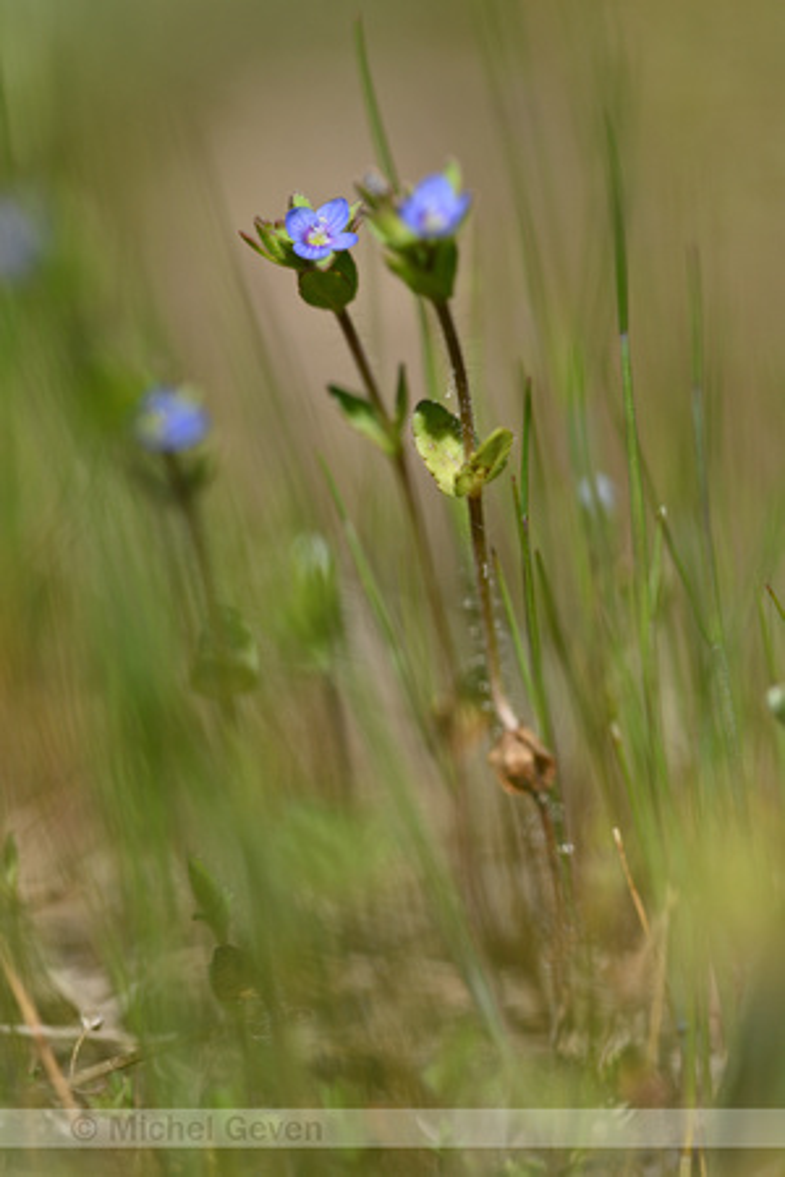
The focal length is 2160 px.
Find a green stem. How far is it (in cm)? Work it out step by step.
Location: (477, 527)
Edges: (440, 302), (503, 725)
Size in pixels = sqrt((503 - 440)^2 + (725 - 302)^2) = 428 px
Real size ≈ 3.8 cm
Distance from the camera = focal length * real size / size in pixels = 2160 * 3.8 / 428 = 19.2 cm
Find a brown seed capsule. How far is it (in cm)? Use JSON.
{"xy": [522, 762], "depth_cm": 19.2}
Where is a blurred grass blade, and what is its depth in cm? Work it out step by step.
Location: (372, 105)
Edges: (357, 22), (393, 187)
Size in pixels = sqrt((393 - 357)^2 + (187 - 22)^2) = 169 px
Real size ≈ 1.6 cm
Distance from the camera = focal length * real size / size in pixels = 2160 * 1.6 / 169 = 20.4 cm
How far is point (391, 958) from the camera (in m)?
0.204
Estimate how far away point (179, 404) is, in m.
0.231
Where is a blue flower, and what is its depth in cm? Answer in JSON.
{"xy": [320, 228], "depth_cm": 18.4}
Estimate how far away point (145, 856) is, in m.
0.191
